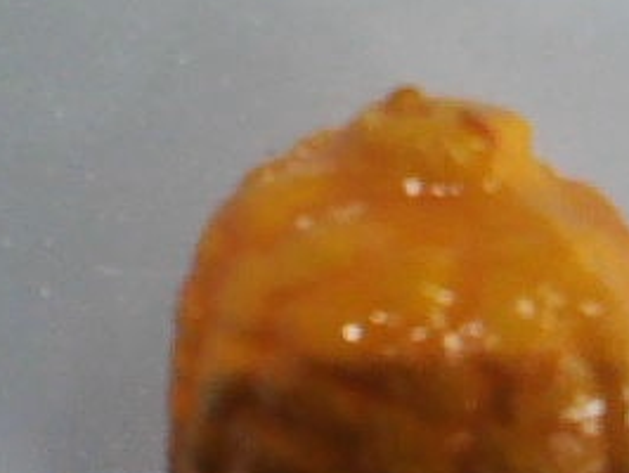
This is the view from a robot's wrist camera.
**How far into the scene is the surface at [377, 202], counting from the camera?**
about 0.092 metres

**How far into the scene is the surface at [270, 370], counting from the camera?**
about 0.088 metres

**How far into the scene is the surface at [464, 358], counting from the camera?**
about 0.085 metres

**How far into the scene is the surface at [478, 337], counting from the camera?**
about 0.086 metres

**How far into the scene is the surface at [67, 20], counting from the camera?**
about 0.120 metres

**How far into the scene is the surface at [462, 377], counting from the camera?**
about 0.085 metres

